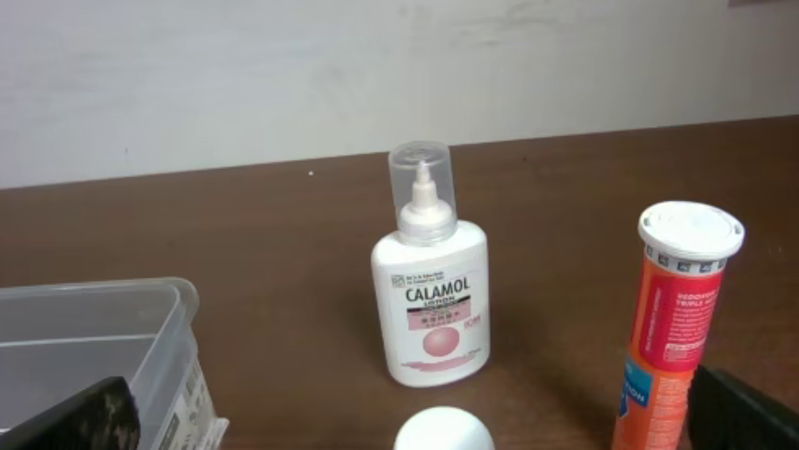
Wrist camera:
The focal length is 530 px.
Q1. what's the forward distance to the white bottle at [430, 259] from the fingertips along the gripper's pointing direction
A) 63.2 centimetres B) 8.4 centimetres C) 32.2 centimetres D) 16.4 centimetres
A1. D

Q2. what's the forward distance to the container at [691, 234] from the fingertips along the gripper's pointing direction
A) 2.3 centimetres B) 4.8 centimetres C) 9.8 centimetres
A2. C

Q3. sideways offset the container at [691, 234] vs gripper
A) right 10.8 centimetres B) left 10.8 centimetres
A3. A

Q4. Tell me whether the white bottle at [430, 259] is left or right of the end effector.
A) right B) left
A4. A

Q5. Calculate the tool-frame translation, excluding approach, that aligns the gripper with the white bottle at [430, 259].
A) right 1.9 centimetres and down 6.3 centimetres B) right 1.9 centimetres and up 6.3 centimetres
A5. A

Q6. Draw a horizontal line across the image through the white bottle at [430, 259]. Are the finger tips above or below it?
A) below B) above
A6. A

